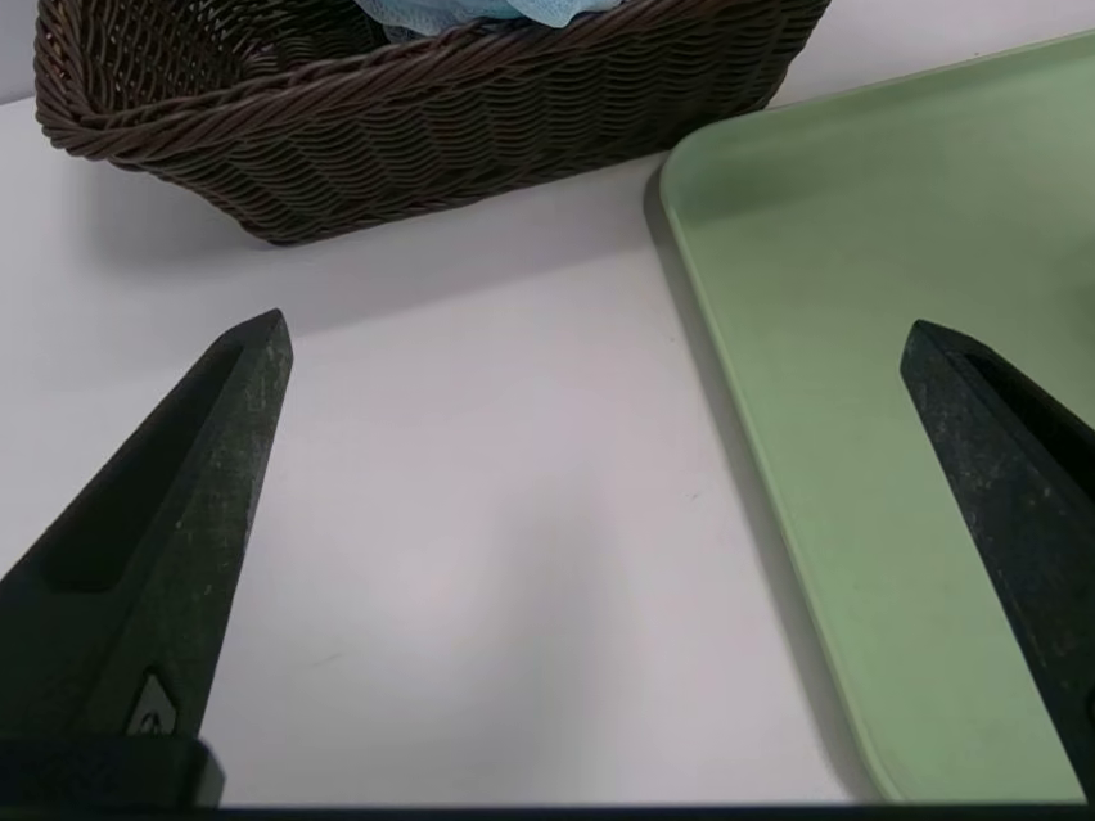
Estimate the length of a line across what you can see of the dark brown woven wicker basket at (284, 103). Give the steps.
Physical size ≈ 27.3 cm
Opposite edges: (35, 70), (785, 70)
Size in pixels = 785 - 35 = 750 px
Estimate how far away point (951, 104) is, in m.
0.341
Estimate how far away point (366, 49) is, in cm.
40.8
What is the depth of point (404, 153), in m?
0.312
